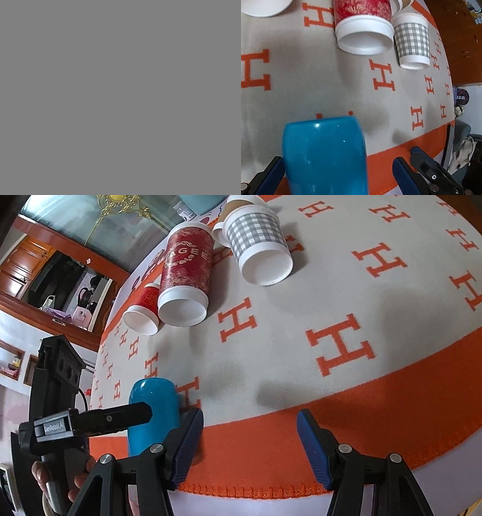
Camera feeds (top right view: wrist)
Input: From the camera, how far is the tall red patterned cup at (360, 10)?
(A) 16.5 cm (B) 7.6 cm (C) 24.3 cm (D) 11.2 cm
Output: D
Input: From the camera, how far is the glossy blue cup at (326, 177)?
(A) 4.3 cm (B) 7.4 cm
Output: B
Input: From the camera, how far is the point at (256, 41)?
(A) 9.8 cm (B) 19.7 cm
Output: A
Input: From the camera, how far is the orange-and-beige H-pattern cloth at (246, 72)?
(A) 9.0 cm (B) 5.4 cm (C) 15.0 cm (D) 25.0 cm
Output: A
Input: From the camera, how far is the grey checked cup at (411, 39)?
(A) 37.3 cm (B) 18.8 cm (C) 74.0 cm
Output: B
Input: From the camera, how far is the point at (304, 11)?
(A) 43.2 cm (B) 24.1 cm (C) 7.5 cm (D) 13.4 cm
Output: D
